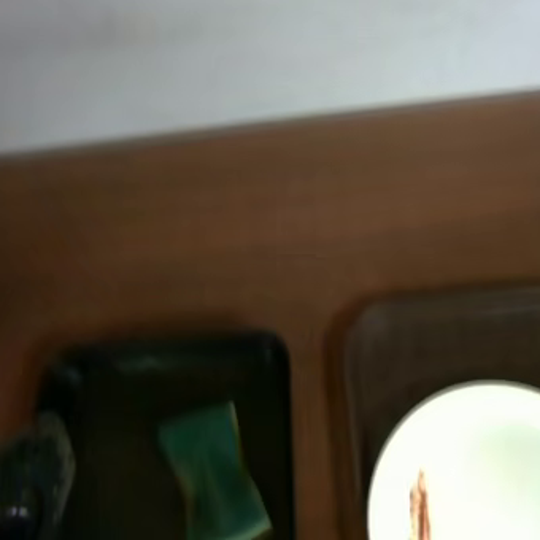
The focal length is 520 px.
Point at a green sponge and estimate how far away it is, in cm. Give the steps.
Location: (197, 437)
Edge pixels: (181, 488), (244, 468)
Size in pixels = √((244 − 181)² + (488 − 468)²) = 66 px
Physical size ≈ 4.9 cm
Depth = focal length × physical size / size in pixels = 520 × 4.9 / 66 = 38.6 cm
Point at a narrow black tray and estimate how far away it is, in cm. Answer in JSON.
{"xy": [124, 383], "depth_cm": 42.2}
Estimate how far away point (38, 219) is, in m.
0.52
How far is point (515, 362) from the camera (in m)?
0.42
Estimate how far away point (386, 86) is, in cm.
52.9
